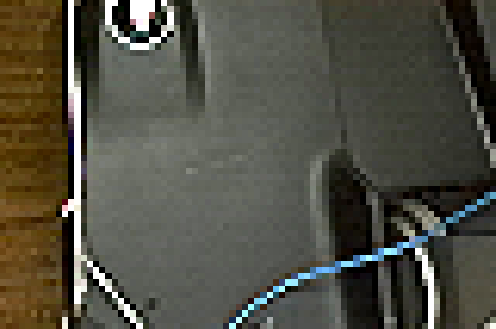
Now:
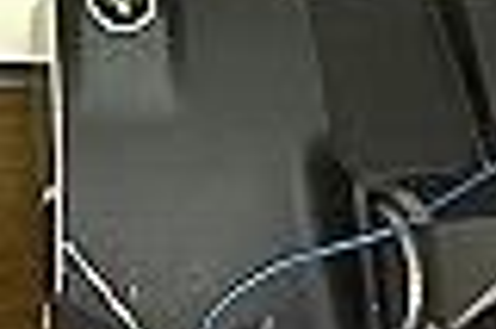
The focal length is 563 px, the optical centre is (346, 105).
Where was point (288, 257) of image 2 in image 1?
[308, 270]
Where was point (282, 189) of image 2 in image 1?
[297, 202]
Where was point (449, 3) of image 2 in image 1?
[461, 14]
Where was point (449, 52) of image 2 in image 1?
[461, 63]
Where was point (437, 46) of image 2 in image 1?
[449, 57]
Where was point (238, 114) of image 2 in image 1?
[254, 129]
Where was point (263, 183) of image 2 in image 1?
[279, 196]
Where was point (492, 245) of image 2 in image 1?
out of view
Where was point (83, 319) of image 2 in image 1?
out of view
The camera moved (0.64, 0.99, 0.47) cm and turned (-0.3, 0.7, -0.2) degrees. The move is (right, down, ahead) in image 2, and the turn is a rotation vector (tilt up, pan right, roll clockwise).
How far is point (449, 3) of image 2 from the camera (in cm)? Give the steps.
Same point in image 1: (461, 14)
Lens distortion: small
Without the rotation = (461, 14) rotated by (0.3, -0.7, 0.2) degrees = (454, 12)
Disparity in y = 12 - 3 = 9 px, too small to triangulate
Estimated depth ≈ 65.1 cm
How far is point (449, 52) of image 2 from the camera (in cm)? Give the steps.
Same point in image 1: (461, 63)
Lens distortion: small
Without the rotation = (461, 63) rotated by (0.3, -0.7, 0.2) degrees = (454, 61)
Disparity in y = 61 - 52 = 9 px, too small to triangulate
Estimated depth ≈ 64.6 cm
